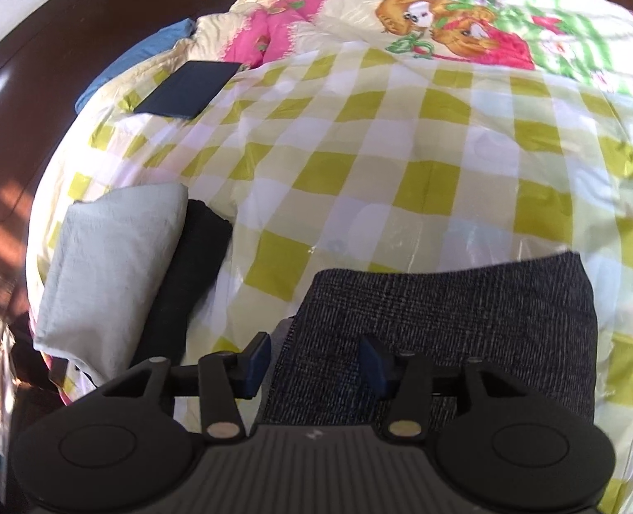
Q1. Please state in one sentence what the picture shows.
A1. The picture shows a black gripper positioned over folded dark fabric on a yellow and white checkered sheet, with other folded cloth items nearby.

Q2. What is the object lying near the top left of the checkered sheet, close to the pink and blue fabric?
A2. A dark, flat rectangular object

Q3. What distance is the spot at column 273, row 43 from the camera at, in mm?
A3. The spot at column 273, row 43 sits about 567 mm away.

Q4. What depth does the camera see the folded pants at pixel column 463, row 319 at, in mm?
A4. Depth: 143 mm.

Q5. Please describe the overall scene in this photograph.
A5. A yellow and white checkered sheet with a glossy surface covers what appears to be a bed. Folded gray and black fabric items rest on the left, a dark textured folded cloth lies at the lower right, and a flat dark rectangular object sits near the top left. A black two-fingered gripper extends into the view from the bottom edge, and colorful printed fabric is visible at the top.

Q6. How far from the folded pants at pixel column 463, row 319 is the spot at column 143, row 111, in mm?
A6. Roughly 657 mm in a straight line.

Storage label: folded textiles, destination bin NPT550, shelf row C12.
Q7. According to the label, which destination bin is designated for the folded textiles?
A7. The designated destination bin is NPT550.

